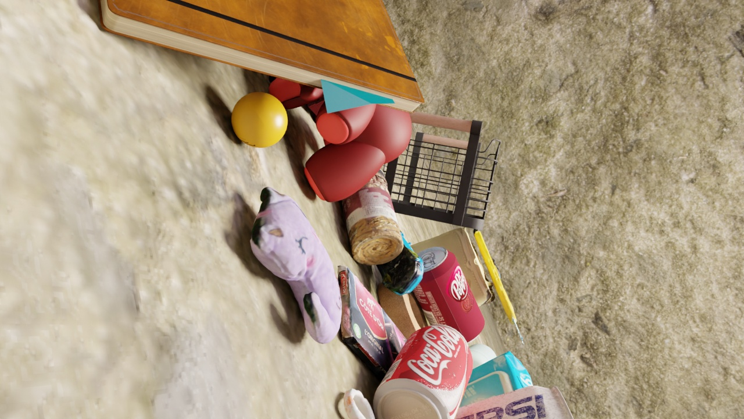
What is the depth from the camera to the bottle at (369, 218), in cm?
58.8
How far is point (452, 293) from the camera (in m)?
0.61
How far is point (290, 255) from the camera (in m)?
0.34
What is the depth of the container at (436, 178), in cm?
77.0
